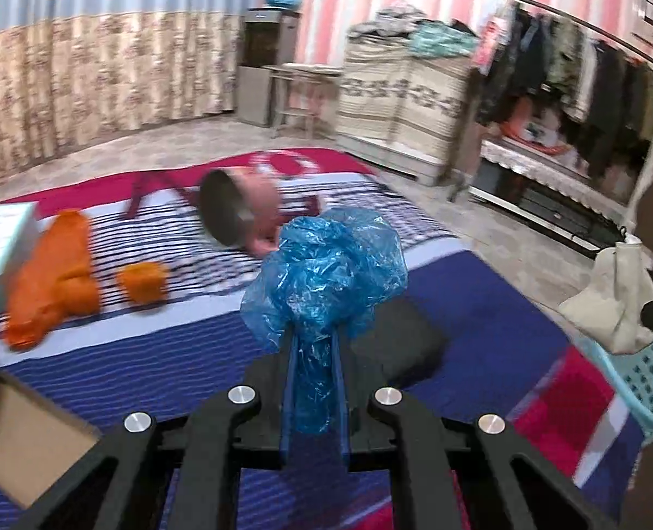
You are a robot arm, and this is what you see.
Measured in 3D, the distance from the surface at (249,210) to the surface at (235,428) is 0.243 metres.
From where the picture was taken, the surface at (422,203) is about 1.788 metres away.
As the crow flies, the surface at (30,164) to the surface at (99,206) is 2.111 metres.
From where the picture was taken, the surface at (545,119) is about 1.726 metres away.
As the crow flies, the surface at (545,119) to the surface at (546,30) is 0.675 metres.
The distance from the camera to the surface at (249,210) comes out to 0.289 metres.
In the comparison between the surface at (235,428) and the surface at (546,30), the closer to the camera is the surface at (235,428).
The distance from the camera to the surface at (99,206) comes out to 0.314 metres.
